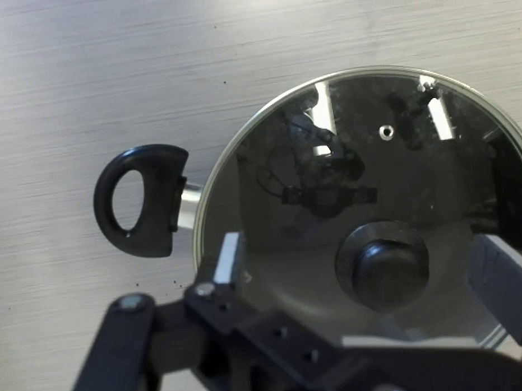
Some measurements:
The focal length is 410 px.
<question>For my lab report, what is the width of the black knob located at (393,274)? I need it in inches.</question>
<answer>Around 2.4in, I'd say.</answer>
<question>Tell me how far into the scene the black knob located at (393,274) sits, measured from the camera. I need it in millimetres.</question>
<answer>It's roughly 255mm from the lens.</answer>
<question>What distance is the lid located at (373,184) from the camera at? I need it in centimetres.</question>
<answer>Roughly 28.1cm.</answer>
